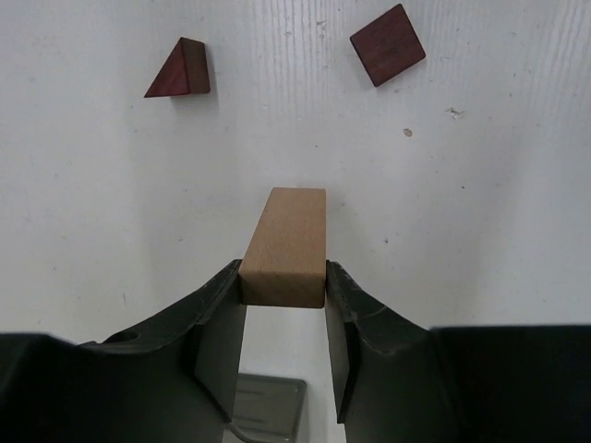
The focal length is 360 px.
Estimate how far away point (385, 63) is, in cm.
18.9
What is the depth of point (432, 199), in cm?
22.3
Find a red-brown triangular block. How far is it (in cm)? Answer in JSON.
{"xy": [180, 72], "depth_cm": 19.5}
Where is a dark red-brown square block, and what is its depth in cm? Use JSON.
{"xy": [388, 44], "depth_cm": 18.6}
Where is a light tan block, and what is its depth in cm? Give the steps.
Location: (286, 245)
Edges: (248, 246), (325, 248)
Apparent size = sqrt((325 - 248)**2 + (248 - 246)**2) = 77 px
Physical size ~ 2.9 cm
Depth = focal length * physical size / apparent size = 360 * 2.9 / 77 = 13.6 cm
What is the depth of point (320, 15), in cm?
19.8
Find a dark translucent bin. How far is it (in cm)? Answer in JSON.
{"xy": [268, 406], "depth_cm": 31.0}
